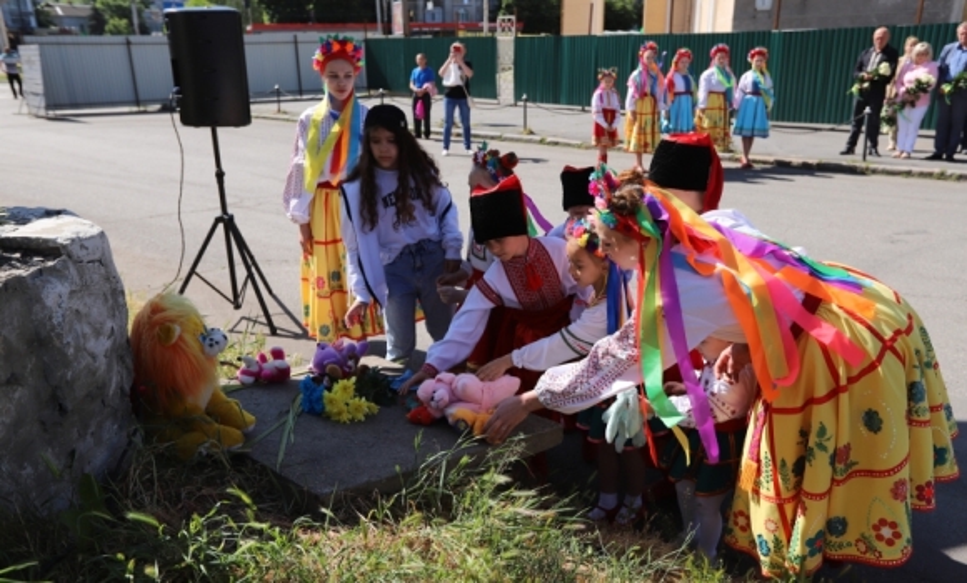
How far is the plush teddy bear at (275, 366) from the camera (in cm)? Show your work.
Opposite edges: (273, 346), (273, 383)
Real size ≈ 17.4 cm
Apparent size = 383 - 346 = 37 px
Focal length ≈ 840 px
Distance = focal length · real size / apparent size = 840 · 17.4 / 37 = 395.0 cm
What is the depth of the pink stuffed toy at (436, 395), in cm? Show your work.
Opposite edges: (439, 373), (439, 417)
Real size ≈ 18.1 cm
Apparent size = 417 - 373 = 44 px
Distance = focal length · real size / apparent size = 840 · 18.1 / 44 = 345.5 cm
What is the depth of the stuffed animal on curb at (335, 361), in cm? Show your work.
Opposite edges: (313, 353), (364, 353)
Real size ≈ 23.1 cm
Apparent size = 364 - 313 = 51 px
Distance = focal length · real size / apparent size = 840 · 23.1 / 51 = 380.5 cm
